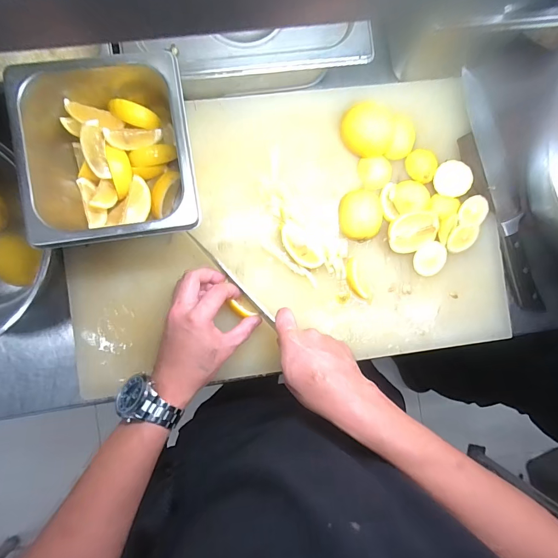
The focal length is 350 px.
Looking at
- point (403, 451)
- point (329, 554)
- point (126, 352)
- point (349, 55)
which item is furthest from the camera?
point (126, 352)

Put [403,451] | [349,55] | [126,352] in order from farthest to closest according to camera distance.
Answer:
[126,352] > [349,55] > [403,451]

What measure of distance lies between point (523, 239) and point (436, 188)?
135 mm

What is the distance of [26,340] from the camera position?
1.437ft

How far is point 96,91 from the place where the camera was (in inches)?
14.45

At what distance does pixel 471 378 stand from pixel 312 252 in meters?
0.742

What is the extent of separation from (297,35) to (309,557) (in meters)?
0.462

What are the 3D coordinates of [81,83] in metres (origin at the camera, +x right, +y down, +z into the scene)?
(-0.200, -0.198, 0.356)

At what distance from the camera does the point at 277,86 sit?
0.445 m

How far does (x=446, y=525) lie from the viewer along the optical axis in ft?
0.796

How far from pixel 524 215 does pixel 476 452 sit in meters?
1.286

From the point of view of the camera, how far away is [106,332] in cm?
42.6

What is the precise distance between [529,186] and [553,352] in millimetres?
332

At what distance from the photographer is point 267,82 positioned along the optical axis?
44.3cm

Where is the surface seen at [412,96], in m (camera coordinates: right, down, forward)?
(0.174, -0.237, 0.458)

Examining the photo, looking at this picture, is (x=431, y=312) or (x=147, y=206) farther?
(x=431, y=312)

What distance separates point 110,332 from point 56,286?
87 mm

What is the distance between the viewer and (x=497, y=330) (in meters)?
0.460

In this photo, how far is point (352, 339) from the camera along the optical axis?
444mm

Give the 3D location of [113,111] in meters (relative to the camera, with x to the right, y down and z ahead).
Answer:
(-0.176, -0.178, 0.375)

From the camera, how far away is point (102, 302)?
1.396ft

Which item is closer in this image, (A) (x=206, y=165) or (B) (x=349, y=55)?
(B) (x=349, y=55)
